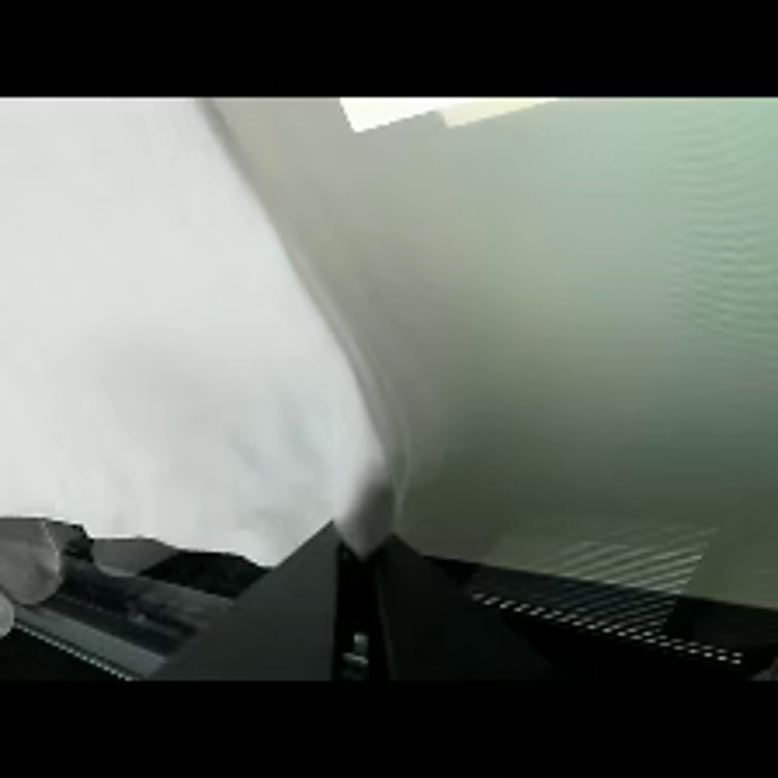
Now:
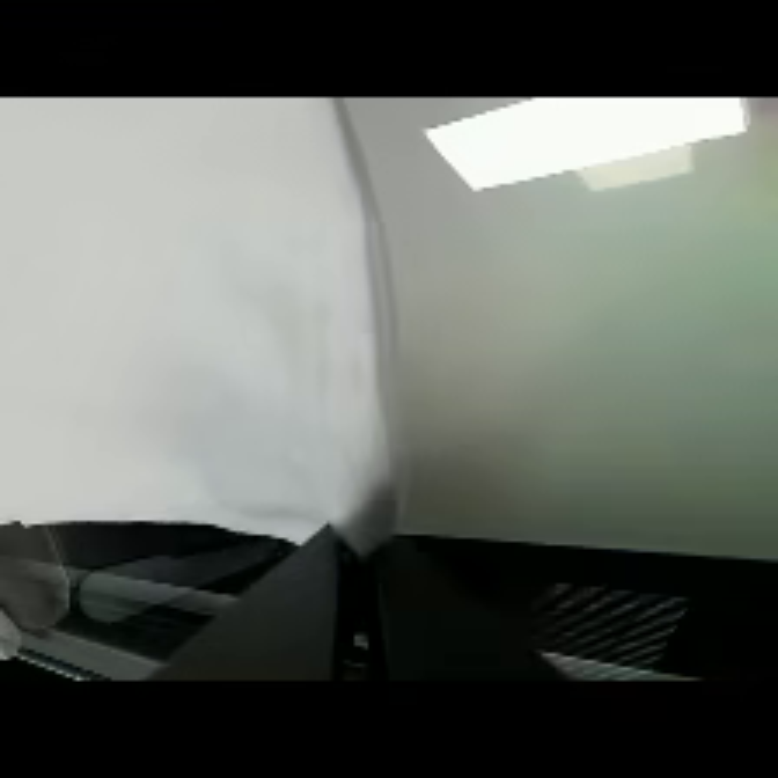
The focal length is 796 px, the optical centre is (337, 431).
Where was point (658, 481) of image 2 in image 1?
[594, 512]
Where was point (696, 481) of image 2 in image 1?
[636, 514]
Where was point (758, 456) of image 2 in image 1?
[704, 493]
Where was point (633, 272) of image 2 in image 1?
[542, 282]
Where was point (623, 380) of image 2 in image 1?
[544, 403]
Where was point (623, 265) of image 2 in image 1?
[529, 274]
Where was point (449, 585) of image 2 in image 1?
on the gripper
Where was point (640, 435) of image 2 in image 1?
[570, 463]
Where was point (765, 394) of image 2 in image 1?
[707, 425]
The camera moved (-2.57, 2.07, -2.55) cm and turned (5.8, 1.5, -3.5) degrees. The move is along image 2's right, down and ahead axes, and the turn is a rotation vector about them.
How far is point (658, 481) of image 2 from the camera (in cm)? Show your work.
Match in image 1: (594, 512)
Lens distortion: small
Corrected for the turn = (594, 512) rotated by (-5.8, -1.5, 3.5) degrees = (567, 609)
Shift in y = 609 - 481 = 128 px
Pixels from centre = 609 - 431 = 178 px
Depth = (focal length * move down - pixels from centre * move ahead) / shift = (796 * 2.07 - 178 * (-2.55)) / 128 = (1647.72 - (-453.9)) / 128 = 2101.62 / 128 = 16.4 cm
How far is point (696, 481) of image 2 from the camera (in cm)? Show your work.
Match in image 1: (636, 514)
Lens distortion: small
Corrected for the turn = (636, 514) rotated by (-5.8, -1.5, 3.5) degrees = (609, 613)
Shift in y = 613 - 481 = 132 px
Pixels from centre = 613 - 431 = 182 px
Depth = (focal length * move down - pixels from centre * move ahead) / shift = (796 * 2.07 - 182 * (-2.55)) / 132 = (1647.72 - (-464.1)) / 132 = 2111.82 / 132 = 16.0 cm
